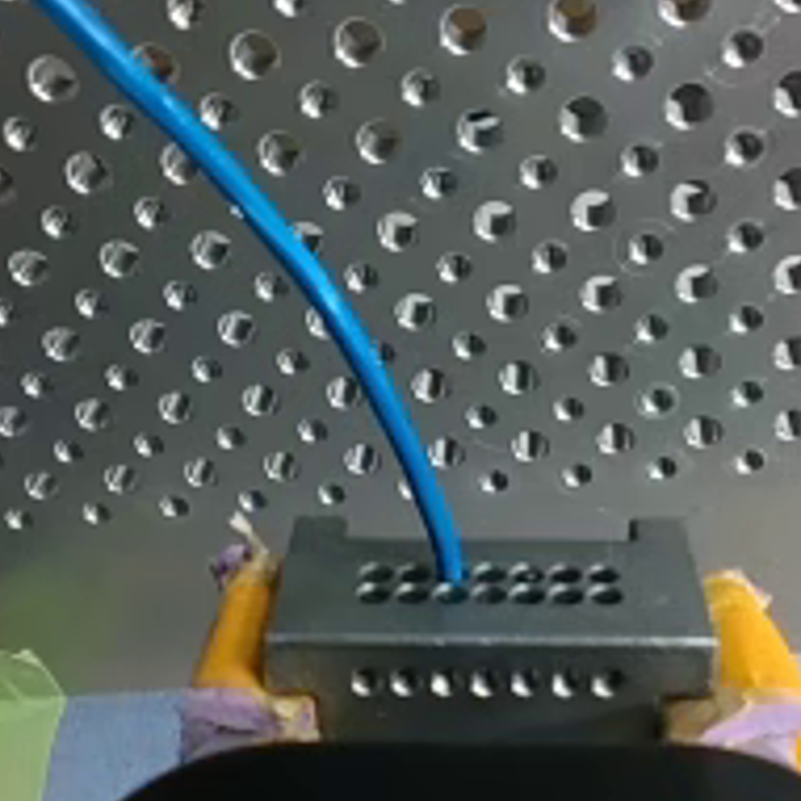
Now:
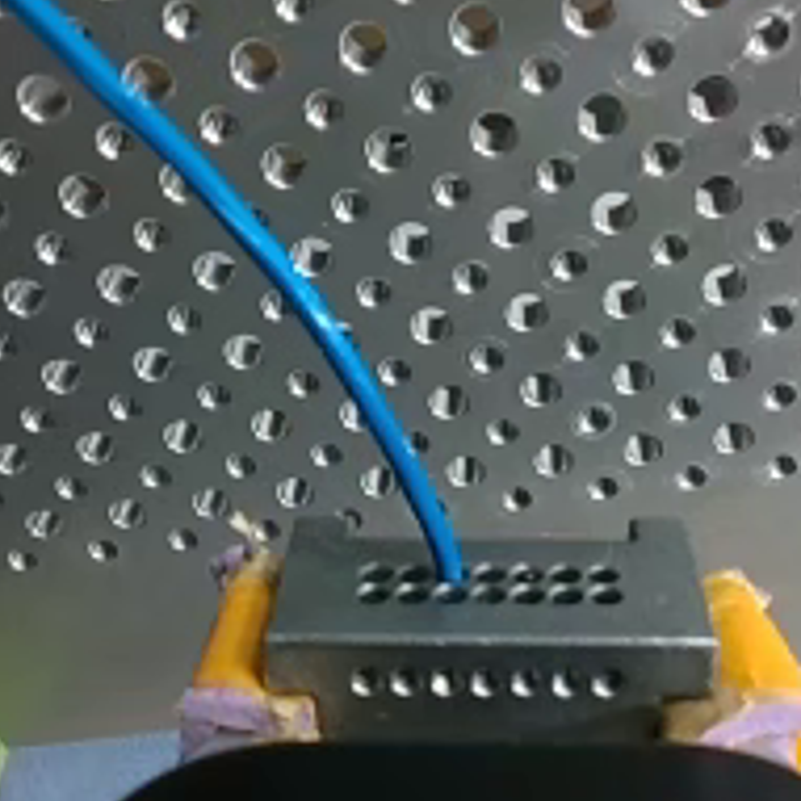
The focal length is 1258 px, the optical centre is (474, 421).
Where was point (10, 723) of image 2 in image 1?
[67, 672]
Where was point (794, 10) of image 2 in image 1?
out of view
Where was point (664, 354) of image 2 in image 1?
[731, 339]
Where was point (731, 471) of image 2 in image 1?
[788, 457]
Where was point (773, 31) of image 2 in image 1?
out of view
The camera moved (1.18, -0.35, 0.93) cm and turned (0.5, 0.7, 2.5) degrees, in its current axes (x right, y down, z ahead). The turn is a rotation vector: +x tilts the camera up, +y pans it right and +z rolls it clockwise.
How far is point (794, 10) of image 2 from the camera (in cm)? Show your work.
Match in image 1: out of view, so can't triangulate
Depth by eye ≈ 21.9 cm
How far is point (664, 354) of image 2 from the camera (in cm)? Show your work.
Match in image 1: (731, 339)
Lens distortion: small
With the camera's turn undone = (731, 339) rotated by (-0.5, -0.7, -2.5) degrees = (711, 339)
Disparity in x = 711 − 664 = 47 px
Pixels from centre = 711 − 474 = 237 px
Depth = (focal length × move right − pixels from centre × move ahead) ÷ disparity = (1258 × 1.18 − 237 × 0.93) ÷ 47 = (1484.44 − 220.41) ÷ 47 = 1264.03 ÷ 47 = 26.9 cm
